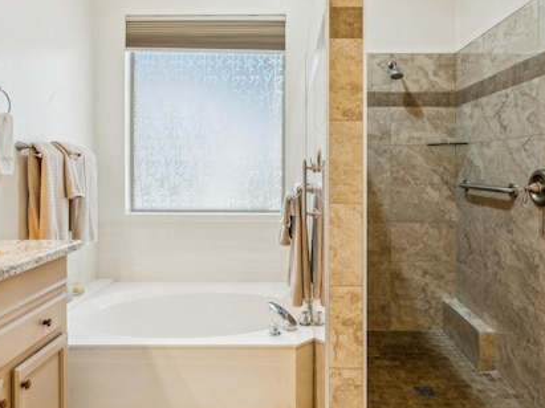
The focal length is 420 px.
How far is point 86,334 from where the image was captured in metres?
2.12

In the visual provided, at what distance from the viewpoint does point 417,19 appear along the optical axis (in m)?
1.52

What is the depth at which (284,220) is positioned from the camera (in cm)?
215

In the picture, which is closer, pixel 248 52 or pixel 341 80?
pixel 341 80

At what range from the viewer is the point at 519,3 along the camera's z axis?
4.77ft

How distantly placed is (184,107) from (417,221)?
189 cm

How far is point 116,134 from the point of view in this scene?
287cm

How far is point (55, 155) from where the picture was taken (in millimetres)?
2182

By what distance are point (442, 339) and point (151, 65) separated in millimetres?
2464

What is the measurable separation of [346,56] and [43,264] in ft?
4.08

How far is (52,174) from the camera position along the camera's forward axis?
2.16 meters

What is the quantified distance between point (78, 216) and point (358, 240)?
170 cm

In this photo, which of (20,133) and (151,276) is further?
(151,276)

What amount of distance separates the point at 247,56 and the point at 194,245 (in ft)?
4.49

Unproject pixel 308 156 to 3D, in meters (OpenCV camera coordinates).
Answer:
(0.19, -0.25, 2.17)

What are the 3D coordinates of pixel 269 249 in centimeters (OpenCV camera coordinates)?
(-1, 30, 286)

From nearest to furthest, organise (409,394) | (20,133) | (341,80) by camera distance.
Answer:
(341,80)
(409,394)
(20,133)

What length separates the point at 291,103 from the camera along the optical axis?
280 cm

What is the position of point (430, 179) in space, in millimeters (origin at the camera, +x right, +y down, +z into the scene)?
(620, -99, 1622)

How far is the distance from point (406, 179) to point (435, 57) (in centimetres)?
49

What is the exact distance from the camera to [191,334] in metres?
2.75

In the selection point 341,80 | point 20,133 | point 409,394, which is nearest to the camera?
point 341,80
